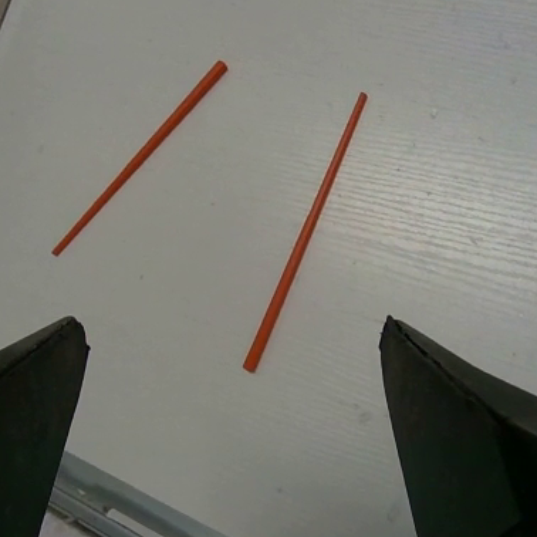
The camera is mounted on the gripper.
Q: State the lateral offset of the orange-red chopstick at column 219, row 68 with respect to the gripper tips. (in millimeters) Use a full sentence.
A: Seen from the wrist camera, the orange-red chopstick at column 219, row 68 is offset from the fingertips by 21 millimeters left.
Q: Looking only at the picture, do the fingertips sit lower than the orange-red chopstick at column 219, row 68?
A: Yes.
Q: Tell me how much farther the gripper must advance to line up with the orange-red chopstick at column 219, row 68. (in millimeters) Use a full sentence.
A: Moving straight along its axis, the tool tip reaches the level of the orange-red chopstick at column 219, row 68 after 270 millimeters.
